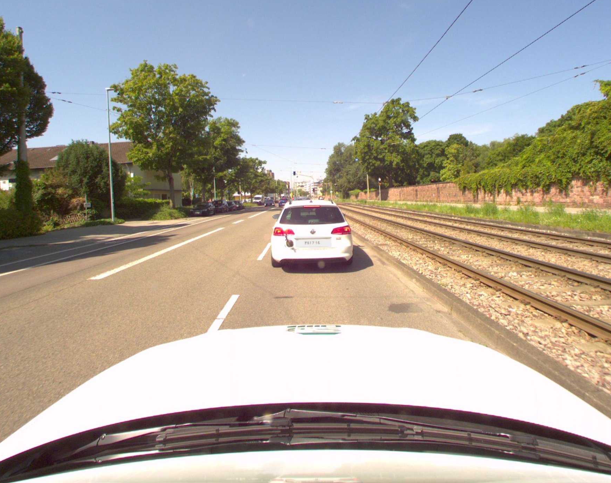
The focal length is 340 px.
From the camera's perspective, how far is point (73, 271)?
7704 mm

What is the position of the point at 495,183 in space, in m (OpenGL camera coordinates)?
(14.03, 4.28, -24.44)

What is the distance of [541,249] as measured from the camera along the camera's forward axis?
828 centimetres

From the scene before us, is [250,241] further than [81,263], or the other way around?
[250,241]

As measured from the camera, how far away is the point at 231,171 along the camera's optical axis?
51.6 metres

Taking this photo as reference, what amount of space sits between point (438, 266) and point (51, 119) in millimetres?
21873

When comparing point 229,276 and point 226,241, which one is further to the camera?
point 226,241

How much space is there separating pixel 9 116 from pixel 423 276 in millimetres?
19926

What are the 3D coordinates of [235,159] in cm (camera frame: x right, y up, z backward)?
(-1005, 1177, -4771)

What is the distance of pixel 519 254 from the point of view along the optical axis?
7.82 m

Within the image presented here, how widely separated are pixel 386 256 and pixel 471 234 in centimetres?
550

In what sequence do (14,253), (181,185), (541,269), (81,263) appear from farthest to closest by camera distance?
1. (181,185)
2. (14,253)
3. (81,263)
4. (541,269)

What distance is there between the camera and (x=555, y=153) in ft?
61.3

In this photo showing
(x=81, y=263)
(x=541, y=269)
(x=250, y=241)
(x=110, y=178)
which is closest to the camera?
(x=541, y=269)

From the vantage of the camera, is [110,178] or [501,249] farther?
[110,178]

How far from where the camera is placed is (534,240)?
8.84 metres

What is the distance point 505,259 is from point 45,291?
885cm

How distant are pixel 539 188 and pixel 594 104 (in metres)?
5.56

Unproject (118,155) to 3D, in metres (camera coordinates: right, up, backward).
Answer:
(-24.37, 11.13, -43.11)

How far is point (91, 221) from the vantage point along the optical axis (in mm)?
26127

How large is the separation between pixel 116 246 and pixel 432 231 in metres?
11.9

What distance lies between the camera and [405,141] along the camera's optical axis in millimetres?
50497

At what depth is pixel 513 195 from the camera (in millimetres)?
22944
